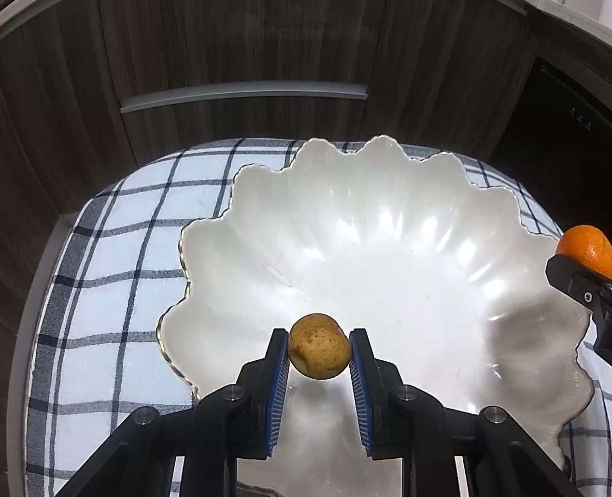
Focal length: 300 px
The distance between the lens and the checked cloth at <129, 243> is 23.3 centimeters.
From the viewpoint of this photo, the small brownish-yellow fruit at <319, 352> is 10.1 centimeters away.
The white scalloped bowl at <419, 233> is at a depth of 24.8 centimeters.
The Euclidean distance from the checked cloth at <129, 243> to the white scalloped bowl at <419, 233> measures 25.8 centimeters.
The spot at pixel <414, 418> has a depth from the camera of 6.0 centimeters.
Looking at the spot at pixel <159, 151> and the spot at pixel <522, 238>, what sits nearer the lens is the spot at pixel <522, 238>.
